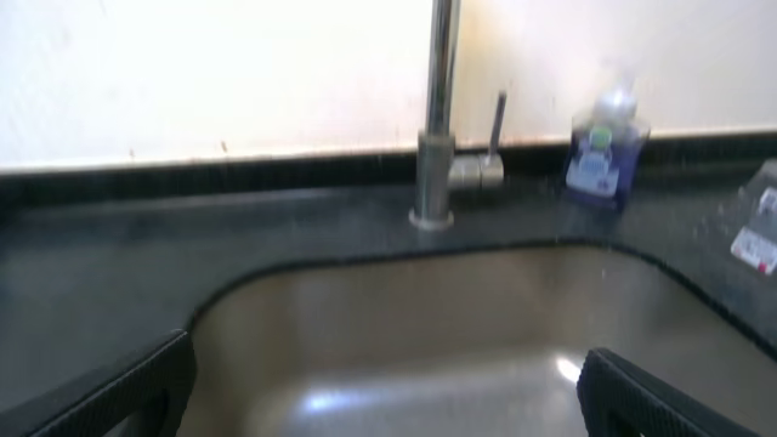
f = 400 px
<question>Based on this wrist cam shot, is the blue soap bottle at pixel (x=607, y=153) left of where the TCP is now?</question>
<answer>no</answer>
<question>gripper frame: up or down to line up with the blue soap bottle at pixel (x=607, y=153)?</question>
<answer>down</answer>
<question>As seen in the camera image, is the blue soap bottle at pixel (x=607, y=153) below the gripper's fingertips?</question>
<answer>no</answer>
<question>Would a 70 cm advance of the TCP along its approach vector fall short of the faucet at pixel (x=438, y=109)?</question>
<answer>no</answer>
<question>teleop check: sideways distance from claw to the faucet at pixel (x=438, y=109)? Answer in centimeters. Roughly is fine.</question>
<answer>right 4</answer>
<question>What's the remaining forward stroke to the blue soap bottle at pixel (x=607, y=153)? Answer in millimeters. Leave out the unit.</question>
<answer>349</answer>
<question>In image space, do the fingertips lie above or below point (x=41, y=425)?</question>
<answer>above</answer>
